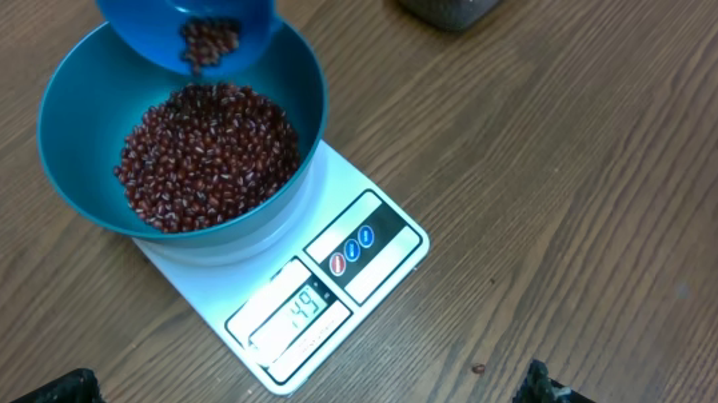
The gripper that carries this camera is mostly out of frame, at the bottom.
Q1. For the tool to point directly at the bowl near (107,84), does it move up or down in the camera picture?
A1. up

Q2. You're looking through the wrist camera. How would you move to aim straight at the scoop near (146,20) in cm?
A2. left: 10.7 centimeters; up: 7.8 centimeters

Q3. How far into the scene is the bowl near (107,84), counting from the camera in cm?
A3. 28.9 centimeters

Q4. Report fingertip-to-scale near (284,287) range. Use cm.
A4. 19.9 centimeters

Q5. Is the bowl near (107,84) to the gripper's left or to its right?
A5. left

